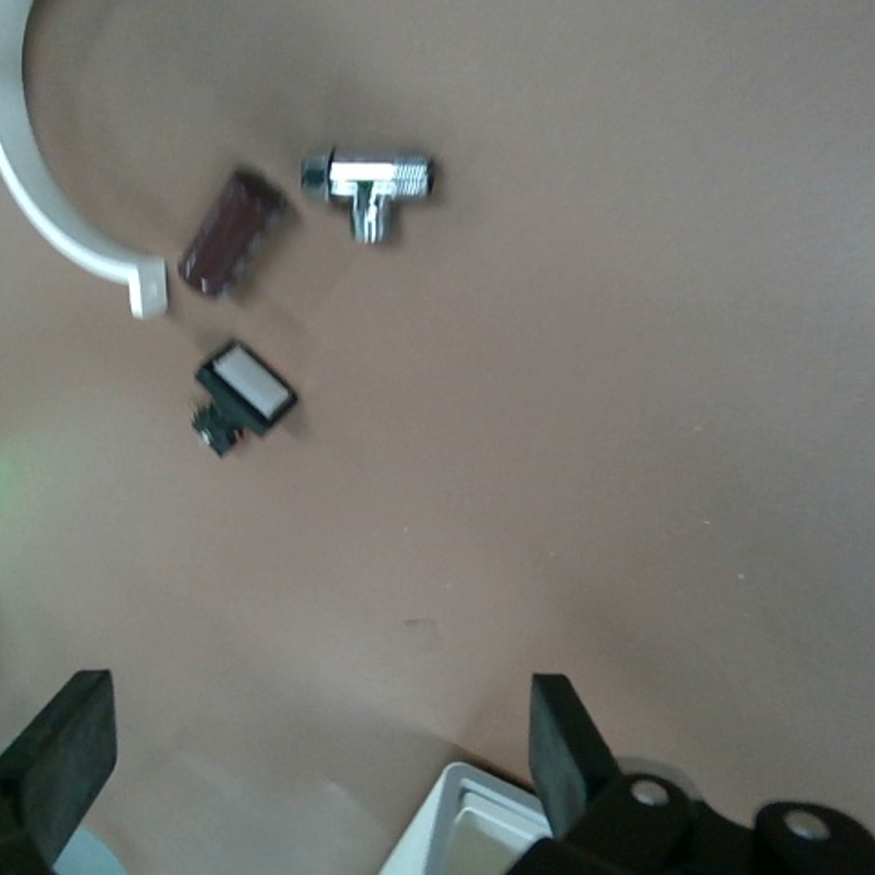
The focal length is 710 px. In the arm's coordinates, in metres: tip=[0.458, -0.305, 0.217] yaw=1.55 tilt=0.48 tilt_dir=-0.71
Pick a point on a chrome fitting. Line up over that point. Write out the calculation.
Chrome fitting: at (370, 177)
Spot straight below the gripper: (487, 380)
Gap right in the picture ≈ -0.053 m
Gap up in the picture ≈ 0.097 m
Picture right, in the arm's axes = (cos(yaw), sin(yaw)) = (cos(1.55), sin(1.55)) = (0.021, 1.000)
Picture up, in the arm's axes = (-sin(yaw), cos(yaw)) = (-1.000, 0.021)
Move = gap right * picture right + gap up * picture up = -0.053 * (0.021, 1.000) + 0.097 * (-1.000, 0.021) = (-0.098, -0.051) m
Target = tip + move = (0.458, -0.305) + (-0.098, -0.051) = (0.360, -0.356) m
Distance to move = sqrt((-0.098)^2 + (-0.051)^2) = 0.110 m
Lined up before moving (within 0.02 m)? 0.110 >= 0.02, so no
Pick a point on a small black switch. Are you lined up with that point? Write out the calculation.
Small black switch: at (245, 391)
Spot straight below the gripper: (487, 380)
Gap right in the picture ≈ -0.124 m
Gap up in the picture ≈ -0.011 m
Picture right, in the arm's axes = (cos(yaw), sin(yaw)) = (cos(1.55), sin(1.55)) = (0.021, 1.000)
Picture up, in the arm's axes = (-sin(yaw), cos(yaw)) = (-1.000, 0.021)
Move = gap right * picture right + gap up * picture up = -0.124 * (0.021, 1.000) + (-0.011) * (-1.000, 0.021) = (0.008, -0.124) m
Target = tip + move = (0.458, -0.305) + (0.008, -0.124) = (0.466, -0.429) m
Distance to move = sqrt(0.008^2 + (-0.124)^2) = 0.124 m
Lined up (within 0.02 m)? 0.124 >= 0.02, so no
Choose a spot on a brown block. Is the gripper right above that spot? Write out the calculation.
Brown block: at (228, 230)
Spot straight below the gripper: (487, 380)
Gap right in the picture ≈ -0.126 m
Gap up in the picture ≈ 0.072 m
Picture right, in the arm's axes = (cos(yaw), sin(yaw)) = (cos(1.55), sin(1.55)) = (0.021, 1.000)
Picture up, in the arm's axes = (-sin(yaw), cos(yaw)) = (-1.000, 0.021)
Move = gap right * picture right + gap up * picture up = -0.126 * (0.021, 1.000) + 0.072 * (-1.000, 0.021) = (-0.075, -0.124) m
Target = tip + move = (0.458, -0.305) + (-0.075, -0.124) = (0.383, -0.429) m
Distance to move = sqrt((-0.075)^2 + (-0.124)^2) = 0.145 m
Lined up (within 0.02 m)? 0.145 >= 0.02, so no
